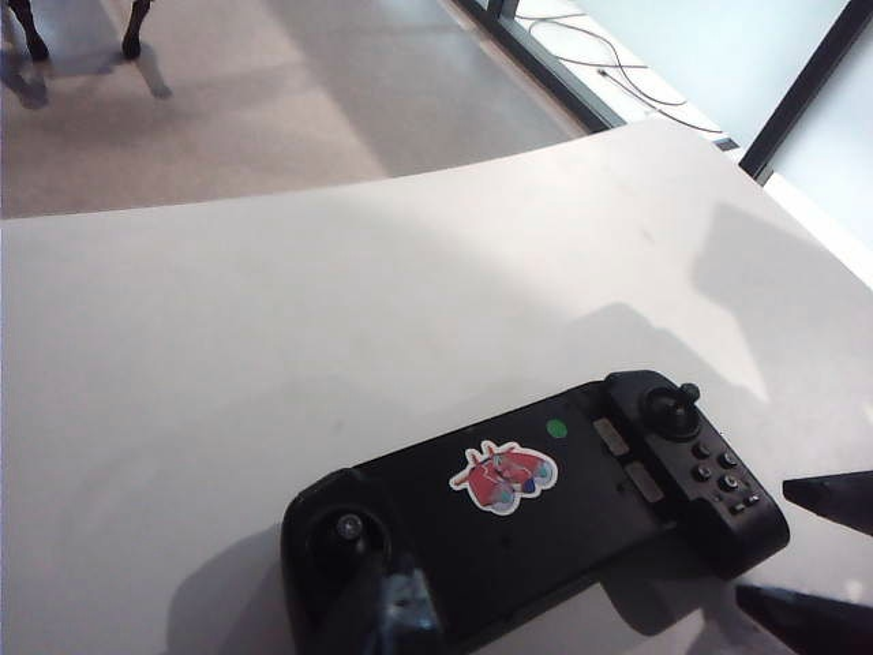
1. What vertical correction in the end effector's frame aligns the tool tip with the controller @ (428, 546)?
Move the gripper 11 centimeters down.
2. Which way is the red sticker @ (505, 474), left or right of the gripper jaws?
I'm going with right.
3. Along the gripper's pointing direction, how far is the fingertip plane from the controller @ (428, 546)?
Still 10 centimeters.
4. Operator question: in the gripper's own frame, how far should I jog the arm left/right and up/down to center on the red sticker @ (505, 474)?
Move 3 centimeters right and 11 centimeters down.
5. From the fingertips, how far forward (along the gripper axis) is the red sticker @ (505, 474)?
15 centimeters from the fingertips.
